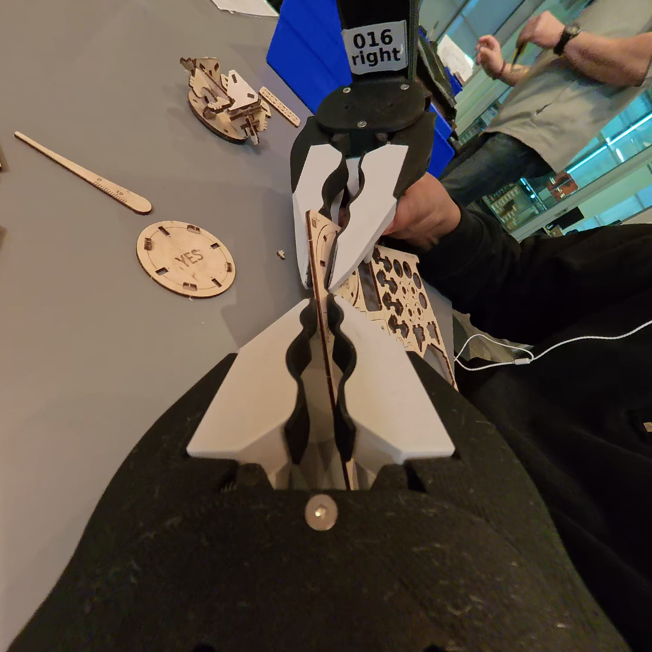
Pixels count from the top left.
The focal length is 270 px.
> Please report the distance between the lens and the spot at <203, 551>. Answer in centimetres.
4.5 cm
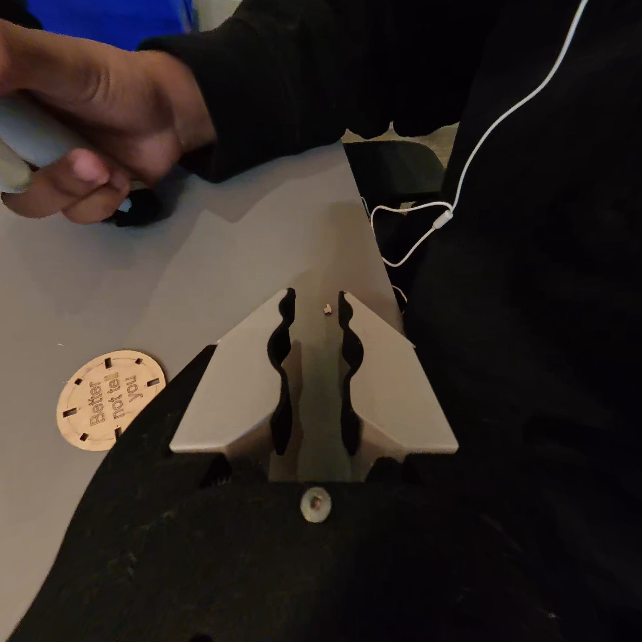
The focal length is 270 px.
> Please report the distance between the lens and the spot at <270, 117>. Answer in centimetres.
20.5 cm
